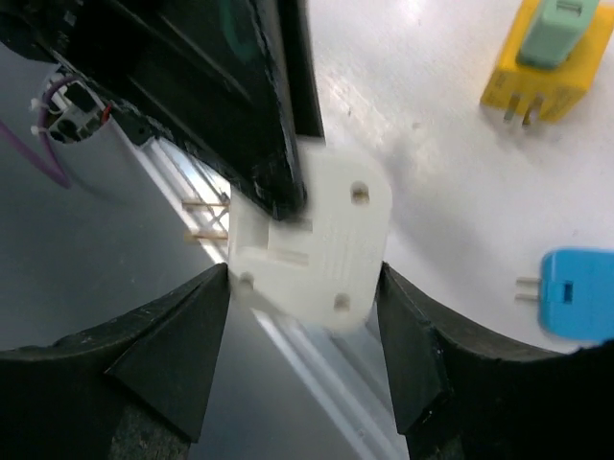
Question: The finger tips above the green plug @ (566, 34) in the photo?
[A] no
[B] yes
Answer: [A] no

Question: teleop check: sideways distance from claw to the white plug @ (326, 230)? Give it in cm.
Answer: right 1.0cm

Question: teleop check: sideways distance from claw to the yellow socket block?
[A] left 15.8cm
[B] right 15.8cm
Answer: [B] right 15.8cm

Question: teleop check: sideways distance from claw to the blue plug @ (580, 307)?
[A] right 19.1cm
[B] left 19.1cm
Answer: [A] right 19.1cm

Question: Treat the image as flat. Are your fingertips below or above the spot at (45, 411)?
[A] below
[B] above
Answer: [B] above

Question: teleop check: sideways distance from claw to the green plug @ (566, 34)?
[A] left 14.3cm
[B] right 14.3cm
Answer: [B] right 14.3cm

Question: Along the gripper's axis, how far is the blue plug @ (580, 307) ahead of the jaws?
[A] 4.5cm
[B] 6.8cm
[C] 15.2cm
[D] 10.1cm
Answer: [A] 4.5cm

